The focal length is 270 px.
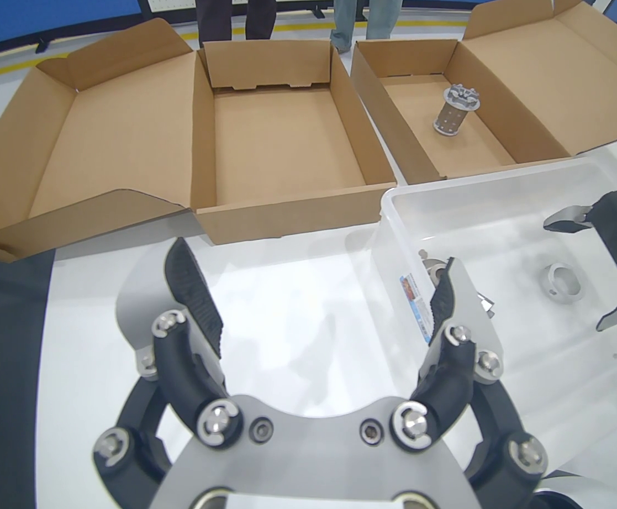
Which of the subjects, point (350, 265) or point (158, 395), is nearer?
point (158, 395)

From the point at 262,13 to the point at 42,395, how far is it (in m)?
1.415

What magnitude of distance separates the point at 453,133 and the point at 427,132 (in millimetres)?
42

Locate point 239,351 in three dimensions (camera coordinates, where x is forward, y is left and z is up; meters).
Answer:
(0.265, 0.069, -0.097)

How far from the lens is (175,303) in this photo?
3.29 inches

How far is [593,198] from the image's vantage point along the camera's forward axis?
0.299 meters

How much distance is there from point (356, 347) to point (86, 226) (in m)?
0.292

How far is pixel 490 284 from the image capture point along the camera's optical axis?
0.311 metres

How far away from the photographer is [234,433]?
6.1 cm

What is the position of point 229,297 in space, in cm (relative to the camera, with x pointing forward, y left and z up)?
(28.8, 8.6, -4.7)

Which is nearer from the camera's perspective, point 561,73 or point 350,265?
point 350,265

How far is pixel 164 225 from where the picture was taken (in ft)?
1.057

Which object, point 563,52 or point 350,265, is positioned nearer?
point 350,265

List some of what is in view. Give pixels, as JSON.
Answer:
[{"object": "ring", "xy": [562, 284]}]

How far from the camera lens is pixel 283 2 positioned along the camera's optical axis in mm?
1533

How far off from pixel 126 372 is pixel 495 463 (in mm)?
302

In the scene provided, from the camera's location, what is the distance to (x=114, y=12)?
4.137 feet

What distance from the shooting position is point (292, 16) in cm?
166.6
